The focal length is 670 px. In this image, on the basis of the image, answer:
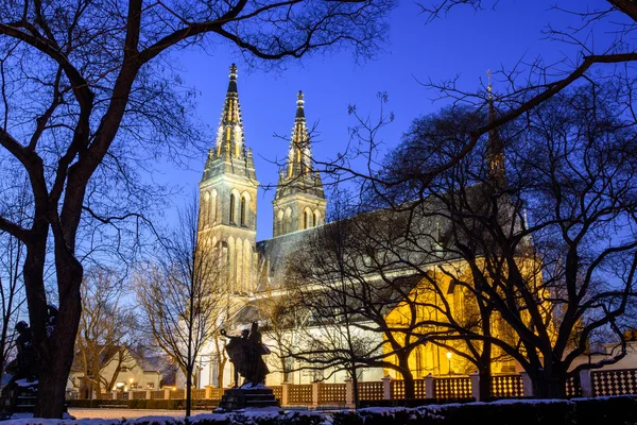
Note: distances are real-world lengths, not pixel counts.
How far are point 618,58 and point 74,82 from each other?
24.1 feet

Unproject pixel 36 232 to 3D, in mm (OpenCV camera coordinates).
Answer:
(-4304, 300, 10172)

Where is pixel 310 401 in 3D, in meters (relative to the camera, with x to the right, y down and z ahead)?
(-0.45, 10.54, 37.25)

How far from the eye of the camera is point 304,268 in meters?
30.1

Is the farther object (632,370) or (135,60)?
(632,370)

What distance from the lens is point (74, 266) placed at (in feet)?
31.9

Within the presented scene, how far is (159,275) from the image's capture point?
4466 centimetres

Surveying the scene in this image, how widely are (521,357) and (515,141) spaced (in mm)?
5562

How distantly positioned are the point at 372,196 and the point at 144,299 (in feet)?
95.2

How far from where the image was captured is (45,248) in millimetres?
10352

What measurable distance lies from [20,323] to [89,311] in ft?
111

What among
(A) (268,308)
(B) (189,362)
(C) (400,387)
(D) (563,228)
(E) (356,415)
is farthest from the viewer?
(A) (268,308)

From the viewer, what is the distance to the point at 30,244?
10.2 meters

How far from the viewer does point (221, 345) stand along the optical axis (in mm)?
59500

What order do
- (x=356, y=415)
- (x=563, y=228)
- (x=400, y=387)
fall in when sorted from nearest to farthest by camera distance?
(x=356, y=415)
(x=563, y=228)
(x=400, y=387)

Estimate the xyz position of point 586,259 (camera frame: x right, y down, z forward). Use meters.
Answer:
(8.53, 1.50, 21.19)

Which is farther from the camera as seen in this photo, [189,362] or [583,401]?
[189,362]

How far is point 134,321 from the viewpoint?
5356 centimetres

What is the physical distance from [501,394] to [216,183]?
5868cm

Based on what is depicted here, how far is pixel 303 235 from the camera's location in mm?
73000

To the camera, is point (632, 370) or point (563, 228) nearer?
point (563, 228)

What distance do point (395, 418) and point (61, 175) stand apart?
6314 mm

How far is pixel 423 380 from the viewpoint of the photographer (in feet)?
98.8
